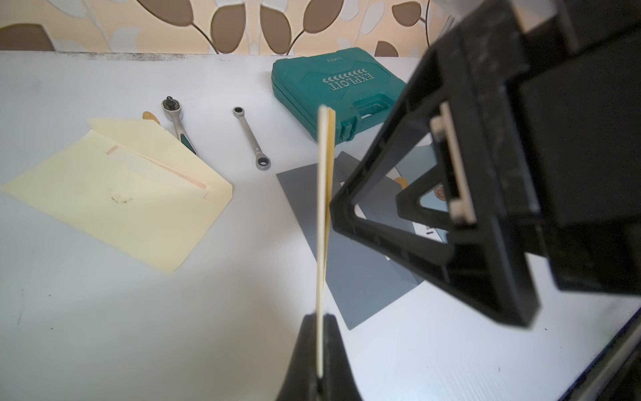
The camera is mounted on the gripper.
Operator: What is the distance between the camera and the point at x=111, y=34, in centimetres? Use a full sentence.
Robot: Measured from the camera, the point at x=111, y=34 is 41.8 cm away.
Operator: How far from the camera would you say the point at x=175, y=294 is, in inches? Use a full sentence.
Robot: The depth of the point at x=175, y=294 is 9.1 in.
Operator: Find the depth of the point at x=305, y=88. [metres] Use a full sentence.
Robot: From the viewpoint of this photo, the point at x=305, y=88 is 0.387 m away.
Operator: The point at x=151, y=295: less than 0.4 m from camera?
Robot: yes
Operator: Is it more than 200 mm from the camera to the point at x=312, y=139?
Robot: yes
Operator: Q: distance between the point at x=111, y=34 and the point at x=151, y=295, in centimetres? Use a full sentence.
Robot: The distance from the point at x=111, y=34 to the point at x=151, y=295 is 48.1 cm.
